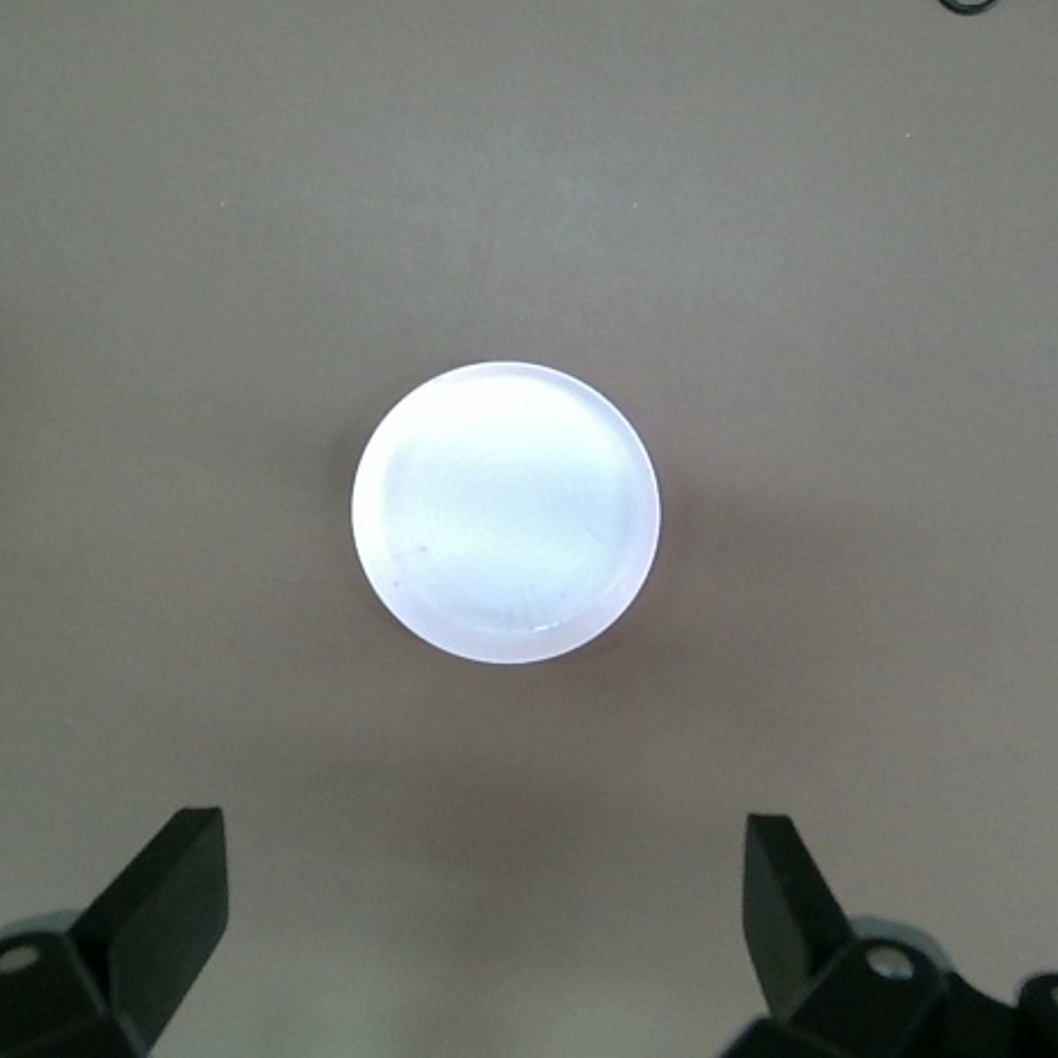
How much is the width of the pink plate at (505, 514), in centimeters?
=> 18.7 cm
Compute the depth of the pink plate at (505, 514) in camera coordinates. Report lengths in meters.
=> 0.547 m
